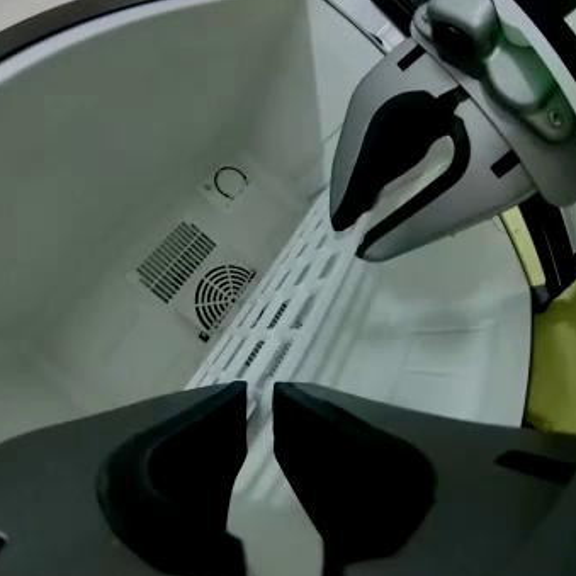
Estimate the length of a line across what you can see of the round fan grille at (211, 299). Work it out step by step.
Actual size ~ 7.4 cm
Endpoints: (198, 319), (236, 265)
Size in pixels = sqrt((236 - 198)**2 + (319 - 265)**2) = 66 px
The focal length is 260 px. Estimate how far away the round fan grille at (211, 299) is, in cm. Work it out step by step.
Distance from the camera = focal length * actual size / size in pixels = 260 * 7.4 / 66 = 29.2 cm
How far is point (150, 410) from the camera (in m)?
0.06
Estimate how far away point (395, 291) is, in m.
0.36
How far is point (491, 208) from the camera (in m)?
0.09
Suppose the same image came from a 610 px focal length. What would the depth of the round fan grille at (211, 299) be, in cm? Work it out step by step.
Distance from the camera = focal length * actual size / size in pixels = 610 * 7.4 / 66 = 68.4 cm
